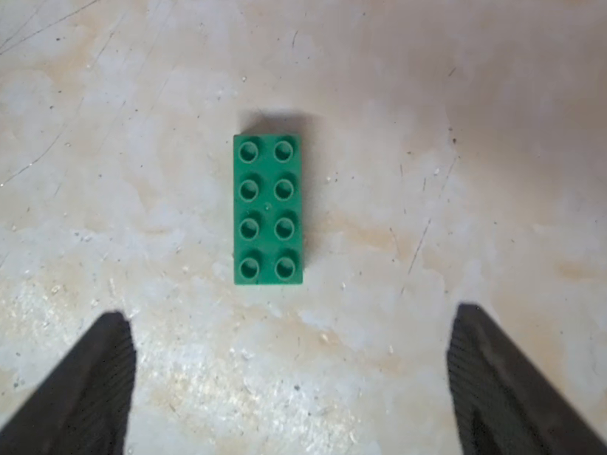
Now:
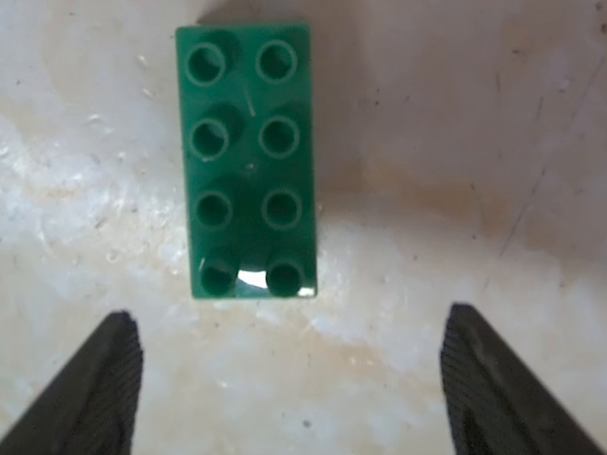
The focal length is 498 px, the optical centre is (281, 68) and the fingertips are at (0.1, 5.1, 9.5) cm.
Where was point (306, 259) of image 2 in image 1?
[297, 260]
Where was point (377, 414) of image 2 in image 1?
[340, 380]
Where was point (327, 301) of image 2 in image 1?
[309, 300]
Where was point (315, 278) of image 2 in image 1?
[302, 280]
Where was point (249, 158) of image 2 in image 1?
[268, 201]
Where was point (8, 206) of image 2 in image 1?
[126, 239]
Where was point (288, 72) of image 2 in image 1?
[288, 156]
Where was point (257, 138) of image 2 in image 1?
[272, 190]
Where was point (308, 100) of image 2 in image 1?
[298, 172]
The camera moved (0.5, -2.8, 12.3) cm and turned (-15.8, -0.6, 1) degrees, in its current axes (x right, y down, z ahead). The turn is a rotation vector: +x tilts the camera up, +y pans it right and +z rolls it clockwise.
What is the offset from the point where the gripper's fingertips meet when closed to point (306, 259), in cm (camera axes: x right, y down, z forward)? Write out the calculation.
Match in image 1: (297, 260)
Lens distortion: small
With the camera's turn undone = (297, 260) rotated by (15.8, 0.6, -1) degrees = (303, 114)
Parallax in y = 114 - 259 = -145 px
Pixels from centre = 114 - 68 = 46 px
Depth = (focal length × move down - pixels from centre × move ahead) / parallax = (498 × (-2.8) - 46 × 12.3) / (-145) = (-1394.4 - 565.8) / (-145) = -1960.2 / (-145) = 13.5 cm
Right of the camera ≈ 0.7 cm
Down from the camera ≈ 4.8 cm
Offset = (right, down, depth) - fingertips = (0.7, 4.8, 13.5) - (0.1, 5.1, 9.5) = (0.6, -0.3, 4.0) cm
Between the fingers? no
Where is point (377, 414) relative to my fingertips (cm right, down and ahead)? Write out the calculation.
Match in image 1: (340, 380)
Lens distortion: small
With the camera's turn undone = (340, 380) rotated by (15.8, 0.6, -1) degrees = (342, 213)
Parallax in y = 213 - 414 = -201 px
Pixels from centre = 213 - 68 = 145 px
Depth = (focal length × move down - pixels from centre × move ahead) / parallax = (498 × (-2.8) - 145 × 12.3) / (-201) = (-1394.4 - 1783.5) / (-201) = -3177.9 / (-201) = 15.8 cm
Right of the camera ≈ 3.0 cm
Down from the camera ≈ 10.2 cm
Offset = (right, down, depth) - fingertips = (3.0, 10.2, 15.8) - (0.1, 5.1, 9.5) = (2.9, 5.1, 6.3) cm
Between the fingers? no
